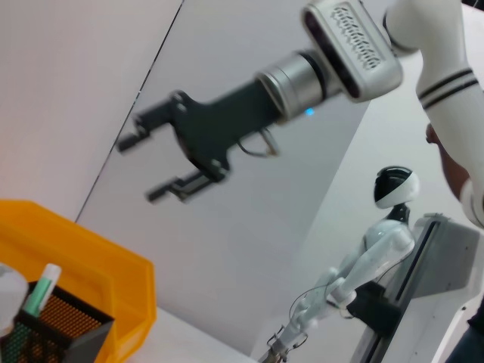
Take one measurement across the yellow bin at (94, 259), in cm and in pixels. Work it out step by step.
Physical size ≈ 22.8 cm
Edge pixels: (18, 201), (146, 336)
Size in the image = √((146 − 18)² + (336 − 201)²) = 186 px
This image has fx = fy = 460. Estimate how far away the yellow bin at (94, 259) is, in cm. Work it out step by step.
Depth = focal length × physical size / size in the image = 460 × 22.8 / 186 = 56.4 cm
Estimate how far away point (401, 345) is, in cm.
190.4
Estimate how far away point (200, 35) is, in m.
0.85
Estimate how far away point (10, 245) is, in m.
0.46
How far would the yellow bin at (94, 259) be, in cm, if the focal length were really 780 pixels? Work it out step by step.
Depth = focal length × physical size / size in the image = 780 × 22.8 / 186 = 95.6 cm
